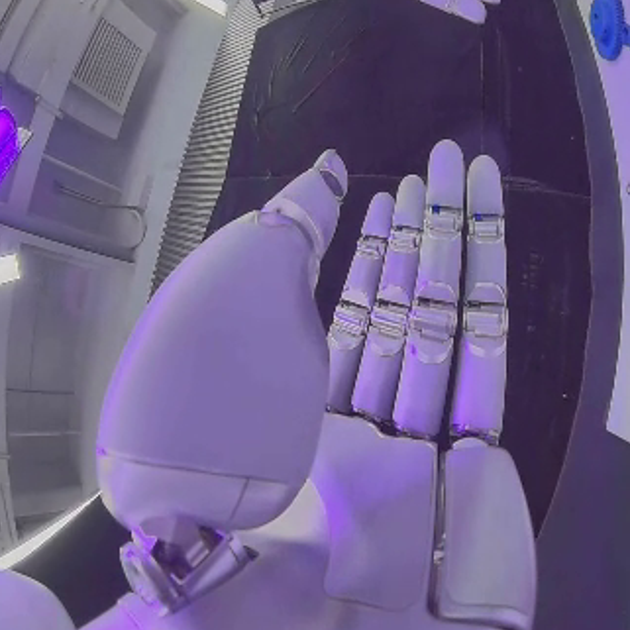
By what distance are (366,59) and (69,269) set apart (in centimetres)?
195.4

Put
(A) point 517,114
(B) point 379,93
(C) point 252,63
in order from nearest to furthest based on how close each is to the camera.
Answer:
(A) point 517,114
(B) point 379,93
(C) point 252,63

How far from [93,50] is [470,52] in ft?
7.357

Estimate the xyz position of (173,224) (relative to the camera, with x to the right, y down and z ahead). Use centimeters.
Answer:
(-78.2, -38.2, 128.8)

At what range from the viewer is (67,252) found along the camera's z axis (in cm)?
122.5

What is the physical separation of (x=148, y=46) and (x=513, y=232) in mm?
2486

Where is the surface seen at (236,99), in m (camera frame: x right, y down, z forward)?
(-0.393, -0.863, 1.101)

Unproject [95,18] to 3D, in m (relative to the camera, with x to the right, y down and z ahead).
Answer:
(-1.528, -1.574, 0.922)

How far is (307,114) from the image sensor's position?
2.800 feet

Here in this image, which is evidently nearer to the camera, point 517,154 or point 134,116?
point 517,154

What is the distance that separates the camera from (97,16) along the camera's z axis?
928 millimetres

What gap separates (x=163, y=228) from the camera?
52.53 inches

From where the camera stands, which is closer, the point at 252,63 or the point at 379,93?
the point at 379,93

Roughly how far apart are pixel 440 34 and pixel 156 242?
1.596 metres

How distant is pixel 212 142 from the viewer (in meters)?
1.173

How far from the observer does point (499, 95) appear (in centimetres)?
51.9

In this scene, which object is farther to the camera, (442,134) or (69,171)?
(69,171)

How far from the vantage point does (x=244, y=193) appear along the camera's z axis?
3.290 feet

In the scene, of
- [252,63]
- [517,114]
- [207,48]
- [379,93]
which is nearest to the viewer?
[517,114]

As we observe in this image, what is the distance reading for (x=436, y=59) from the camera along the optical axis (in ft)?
1.998

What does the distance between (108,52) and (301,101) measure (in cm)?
166.5

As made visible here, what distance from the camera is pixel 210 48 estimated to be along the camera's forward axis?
131.0 centimetres

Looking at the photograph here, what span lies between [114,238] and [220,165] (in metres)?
1.053
